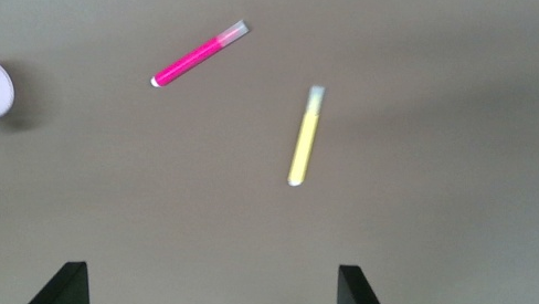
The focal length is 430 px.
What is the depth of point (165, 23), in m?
0.51
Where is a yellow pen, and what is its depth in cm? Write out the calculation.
Pixel: (305, 138)
Edges: (294, 184), (318, 87)
Size in the image = √((318 − 294)² + (184 − 87)²) = 100 px
Real size ≈ 13.2 cm
Depth = focal length × real size / size in the image = 430 × 13.2 / 100 = 56.8 cm
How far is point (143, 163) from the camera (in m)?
0.57
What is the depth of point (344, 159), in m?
0.55
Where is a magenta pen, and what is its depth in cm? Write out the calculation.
Pixel: (192, 59)
Edges: (152, 84), (245, 25)
Size in the image = √((245 − 152)² + (84 − 25)²) = 110 px
Real size ≈ 13.6 cm
Depth = focal length × real size / size in the image = 430 × 13.6 / 110 = 53.2 cm
